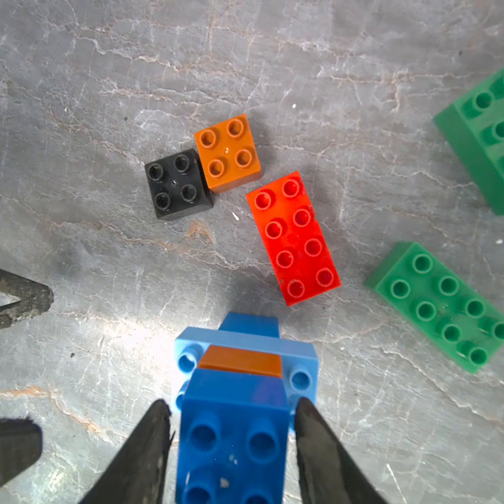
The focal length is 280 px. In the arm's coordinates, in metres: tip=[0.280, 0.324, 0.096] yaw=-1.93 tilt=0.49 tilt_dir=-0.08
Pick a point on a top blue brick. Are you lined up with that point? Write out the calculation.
Top blue brick: pixel (234, 437)
Going straight down, the gripper lands at: (233, 412)
Gap right in the image ≈ 0.002 m
Gap up in the image ≈ 0.002 m
Image right, in the arm's axes = (cos(yaw), sin(yaw)) = (cos(-1.93), sin(-1.93)) = (-0.352, -0.936)
Image up, in the arm's axes = (-sin(yaw), cos(yaw)) = (0.936, -0.352)
Move = gap right × image right + gap up × image up = 0.002 × (-0.352, -0.936) + 0.002 × (0.936, -0.352) = (0.001, -0.003) m
Target = tip + move = (0.280, 0.324) + (0.001, -0.003) = (0.281, 0.321) m
Length of the move = √(0.001² + (-0.003)²) = 0.003 m
Lined up (within 0.02 m)? 0.003 < 0.02, so yes
